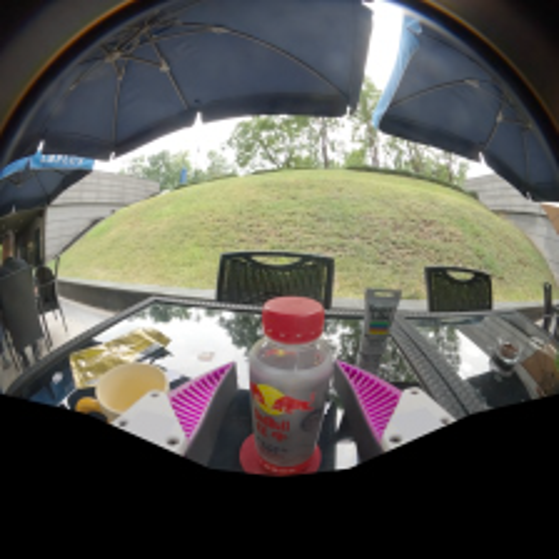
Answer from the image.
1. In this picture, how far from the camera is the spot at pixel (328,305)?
Depth: 80.9 centimetres.
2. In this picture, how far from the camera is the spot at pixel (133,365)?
Depth: 19.7 centimetres.
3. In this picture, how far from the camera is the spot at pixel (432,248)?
Depth: 293.9 centimetres.
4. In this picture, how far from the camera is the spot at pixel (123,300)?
Depth: 208.3 centimetres.
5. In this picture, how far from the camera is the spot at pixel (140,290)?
Depth: 203.1 centimetres.
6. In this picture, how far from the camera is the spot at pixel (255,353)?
Depth: 13.6 centimetres.
